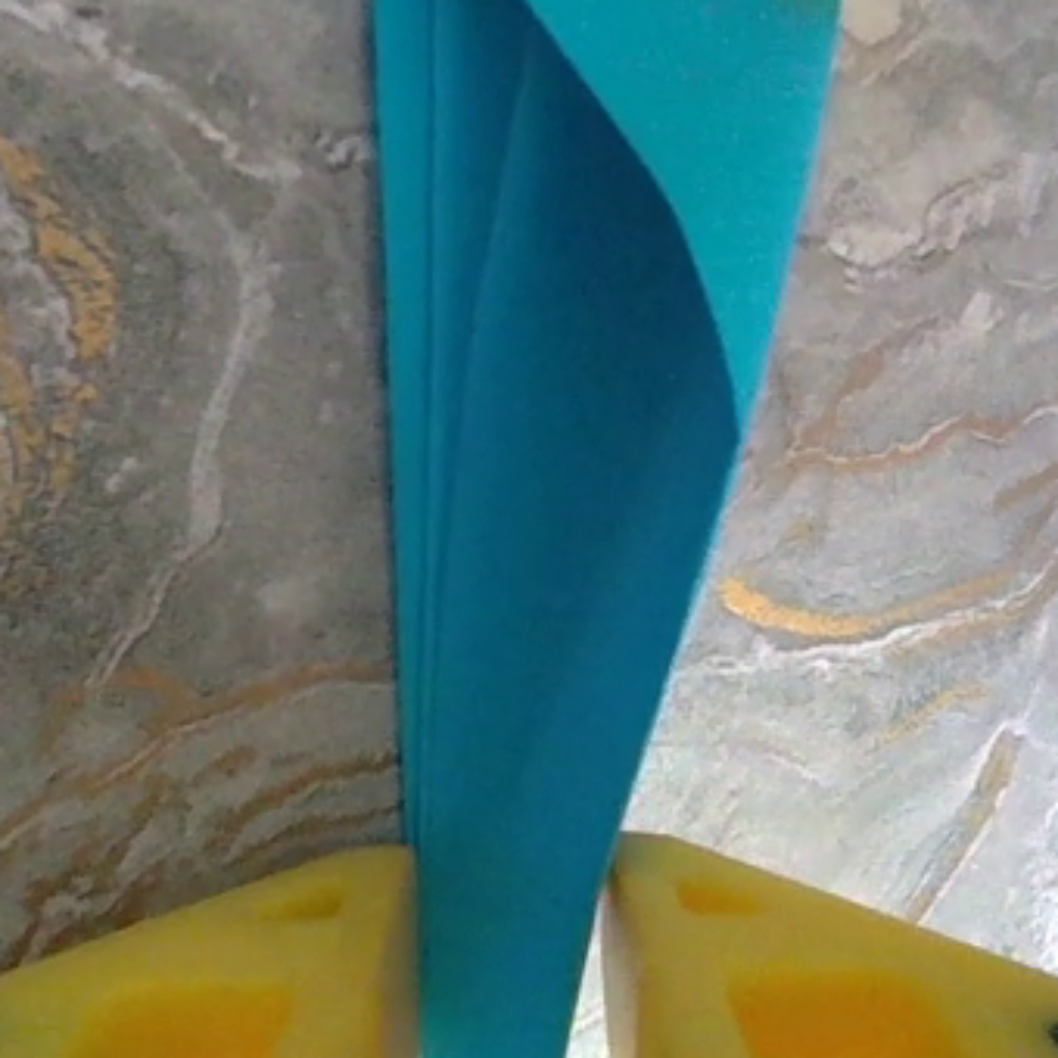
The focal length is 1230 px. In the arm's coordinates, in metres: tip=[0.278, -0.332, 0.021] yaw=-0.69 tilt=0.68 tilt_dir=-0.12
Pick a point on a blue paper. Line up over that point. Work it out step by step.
Blue paper: pixel (605, 38)
Where the gripper would land: (489, 896)
Error right in the image ≈ 0.006 m
Error up in the image ≈ 0.065 m
Image right, in the arm's axes = (cos(yaw), sin(yaw)) = (cos(-0.69), sin(-0.69)) = (0.771, -0.637)
Image up, in the arm's axes = (-sin(yaw), cos(yaw)) = (0.637, 0.771)
Move = error right × image right + error up × image up = 0.006 × (0.771, -0.637) + 0.065 × (0.637, 0.771) = (0.046, 0.046) m
Target = tip + move = (0.278, -0.332) + (0.046, 0.046) = (0.324, -0.286) m
Distance to move = √(0.046² + 0.046²) = 0.065 m
Already lined up (within 0.02 m)? 0.065 ≥ 0.02, so no
